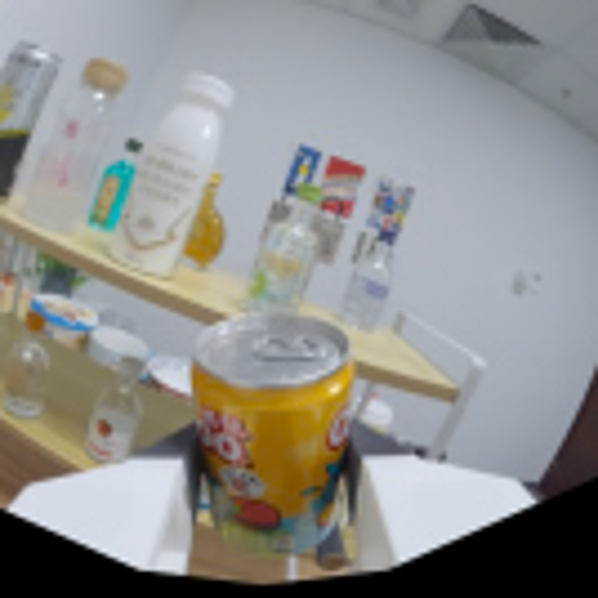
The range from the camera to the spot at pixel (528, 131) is 7 ft.
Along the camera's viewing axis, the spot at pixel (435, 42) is 6 ft out.
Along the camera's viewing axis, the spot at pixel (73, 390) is 1 ft out.
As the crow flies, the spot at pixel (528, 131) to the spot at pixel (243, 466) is 9 ft.
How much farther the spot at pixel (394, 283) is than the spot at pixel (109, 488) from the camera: 7 ft.
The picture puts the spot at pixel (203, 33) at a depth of 6 ft.
